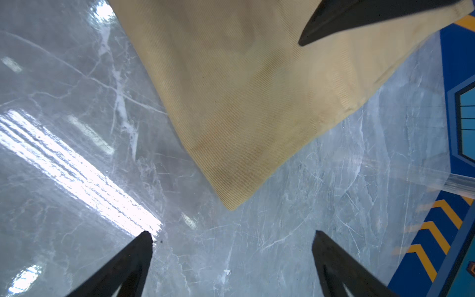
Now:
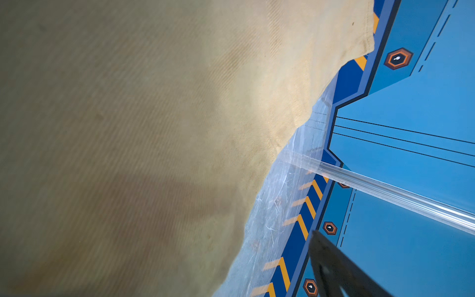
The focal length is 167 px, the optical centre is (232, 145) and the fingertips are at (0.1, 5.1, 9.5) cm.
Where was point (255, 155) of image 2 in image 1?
[295, 126]
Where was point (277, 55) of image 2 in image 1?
[302, 56]
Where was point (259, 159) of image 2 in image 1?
[300, 129]
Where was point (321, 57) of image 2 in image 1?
[369, 43]
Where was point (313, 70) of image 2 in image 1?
[358, 56]
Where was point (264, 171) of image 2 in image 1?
[305, 139]
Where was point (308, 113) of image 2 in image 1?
[357, 94]
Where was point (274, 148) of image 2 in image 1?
[317, 123]
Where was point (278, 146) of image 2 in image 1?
[322, 122]
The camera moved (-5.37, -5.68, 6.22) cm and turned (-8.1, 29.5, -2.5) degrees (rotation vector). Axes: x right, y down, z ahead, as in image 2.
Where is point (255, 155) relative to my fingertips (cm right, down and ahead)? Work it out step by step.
Match in image 1: (295, 126)
Lens distortion: small
With the camera's turn undone = (295, 126) rotated by (8.1, -29.5, 2.5) degrees = (208, 104)
Shift in y = 104 - 155 = -51 px
Pixels from centre = 104 - 145 = -41 px
Depth = (focal length * move down - pixels from centre * move ahead) / shift = (167 * (-5.68) - (-41) * 6.22) / (-51) = (-948.56 - (-255.02)) / (-51) = -693.54 / (-51) = 13.6 cm
Right of the camera = (x - centre x) * depth / focal length = (255 - 232) * 13.6 / 167 = 1.9 cm
Down from the camera = (y - centre y) * depth / focal length = (155 - 145) * 13.6 / 167 = 0.8 cm
Offset = (right, down, depth) - fingertips = (1.9, 0.8, 13.6) - (0.1, 5.1, 9.5) = (1.8, -4.3, 4.1) cm
Would closing now pinch that exact spot? no
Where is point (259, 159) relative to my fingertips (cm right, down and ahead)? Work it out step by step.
Match in image 1: (300, 129)
Lens distortion: small
With the camera's turn undone = (300, 129) rotated by (8.1, -29.5, 2.5) degrees = (212, 107)
Shift in y = 107 - 159 = -52 px
Pixels from centre = 107 - 145 = -38 px
Depth = (focal length * move down - pixels from centre * move ahead) / shift = (167 * (-5.68) - (-38) * 6.22) / (-52) = (-948.56 - (-236.36)) / (-52) = -712.2 / (-52) = 13.7 cm
Right of the camera = (x - centre x) * depth / focal length = (259 - 232) * 13.7 / 167 = 2.2 cm
Down from the camera = (y - centre y) * depth / focal length = (159 - 145) * 13.7 / 167 = 1.1 cm
Offset = (right, down, depth) - fingertips = (2.2, 1.1, 13.7) - (0.1, 5.1, 9.5) = (2.1, -4.0, 4.2) cm
Would closing now pinch that exact spot? no
